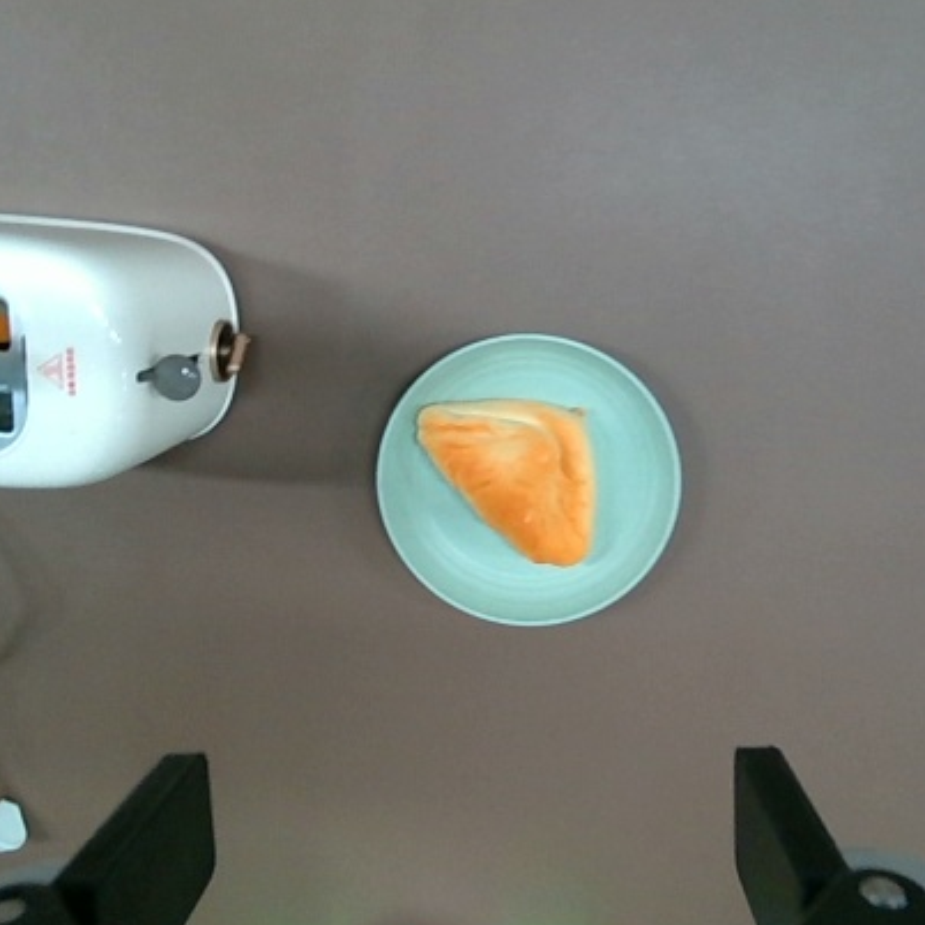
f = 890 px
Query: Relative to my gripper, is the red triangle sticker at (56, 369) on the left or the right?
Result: left
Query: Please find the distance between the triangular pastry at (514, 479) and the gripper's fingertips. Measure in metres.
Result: roughly 0.40 metres
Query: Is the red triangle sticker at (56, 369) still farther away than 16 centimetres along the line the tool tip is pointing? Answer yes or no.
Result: yes
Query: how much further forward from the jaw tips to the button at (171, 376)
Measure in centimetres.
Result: roughly 30 centimetres
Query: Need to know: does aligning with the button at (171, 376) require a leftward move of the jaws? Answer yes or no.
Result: yes
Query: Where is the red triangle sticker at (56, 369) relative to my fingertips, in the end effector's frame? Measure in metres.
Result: 0.23 metres to the left, 0.05 metres up, 0.28 metres forward
